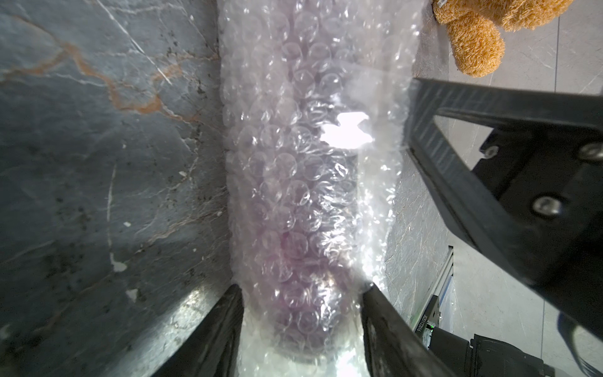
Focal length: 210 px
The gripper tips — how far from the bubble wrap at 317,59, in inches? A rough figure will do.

4 in

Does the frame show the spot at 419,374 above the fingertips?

no

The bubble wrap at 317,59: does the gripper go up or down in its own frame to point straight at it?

up

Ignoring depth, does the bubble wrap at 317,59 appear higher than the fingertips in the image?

yes

